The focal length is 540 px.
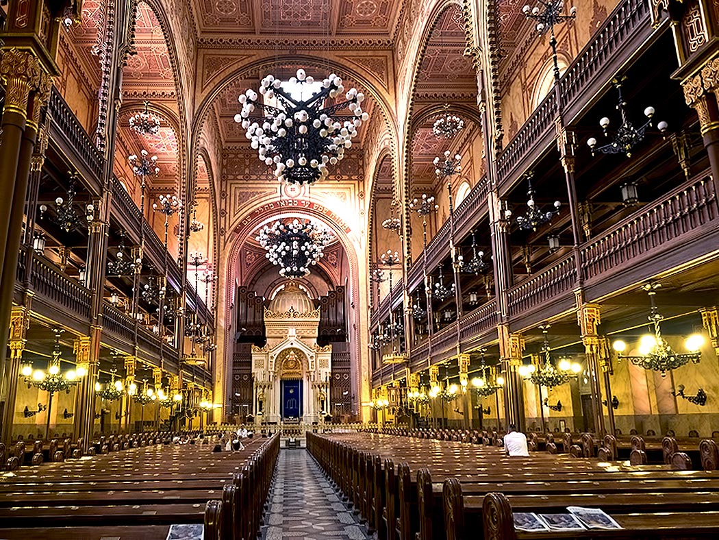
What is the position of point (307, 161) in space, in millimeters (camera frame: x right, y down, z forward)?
(-1466, -3078, 15305)

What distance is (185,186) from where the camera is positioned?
22.0 m

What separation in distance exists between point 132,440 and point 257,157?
71.3ft

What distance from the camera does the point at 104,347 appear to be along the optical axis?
1467 centimetres

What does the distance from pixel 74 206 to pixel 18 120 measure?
942 centimetres

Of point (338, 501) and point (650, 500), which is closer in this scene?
point (650, 500)

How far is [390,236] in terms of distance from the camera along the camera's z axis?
3325cm

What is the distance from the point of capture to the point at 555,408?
709 inches

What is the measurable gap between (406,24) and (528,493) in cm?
2162

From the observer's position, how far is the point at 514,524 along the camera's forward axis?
2641mm

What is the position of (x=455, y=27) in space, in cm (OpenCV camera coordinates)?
(361, -915, 2041)

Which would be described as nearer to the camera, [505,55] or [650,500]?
[650,500]

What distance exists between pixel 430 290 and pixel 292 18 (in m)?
12.8

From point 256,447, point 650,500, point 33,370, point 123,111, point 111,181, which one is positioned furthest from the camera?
point 123,111

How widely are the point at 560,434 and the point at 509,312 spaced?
3505 millimetres

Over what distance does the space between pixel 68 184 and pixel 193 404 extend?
16.4m

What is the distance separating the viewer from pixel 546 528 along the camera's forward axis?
2564 millimetres

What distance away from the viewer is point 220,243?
31859 mm

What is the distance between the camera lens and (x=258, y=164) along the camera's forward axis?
3281cm

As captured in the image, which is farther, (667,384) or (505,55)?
(505,55)

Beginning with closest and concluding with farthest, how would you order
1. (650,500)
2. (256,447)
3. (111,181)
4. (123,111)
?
(650,500) → (256,447) → (111,181) → (123,111)

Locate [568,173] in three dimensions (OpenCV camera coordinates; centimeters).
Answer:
(427, -198, 1105)

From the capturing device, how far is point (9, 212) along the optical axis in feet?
18.4
